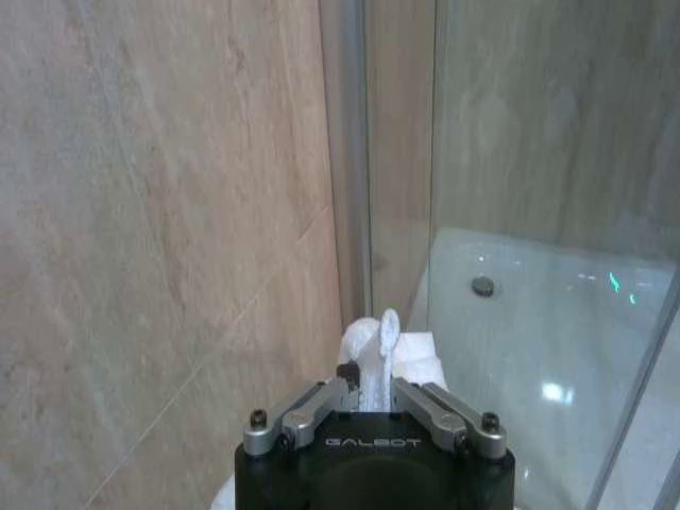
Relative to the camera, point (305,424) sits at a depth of 11.9 cm.
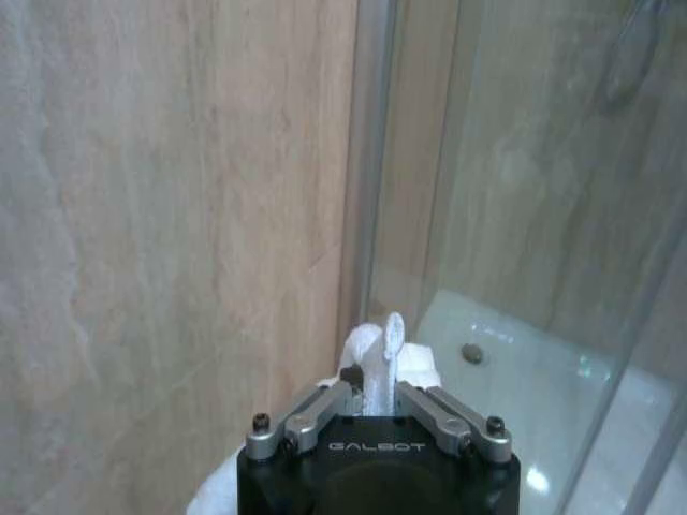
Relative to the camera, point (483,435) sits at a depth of 11.7 cm.
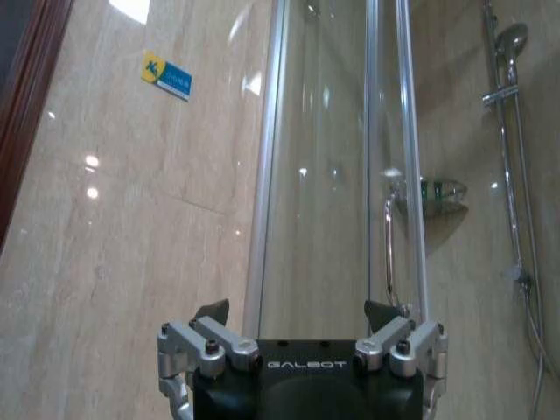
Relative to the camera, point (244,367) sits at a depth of 12.0 cm.
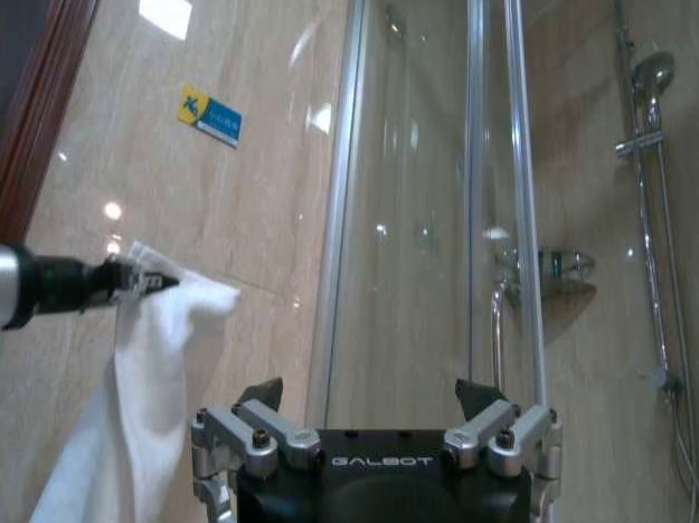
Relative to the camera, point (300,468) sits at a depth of 12.0 cm.
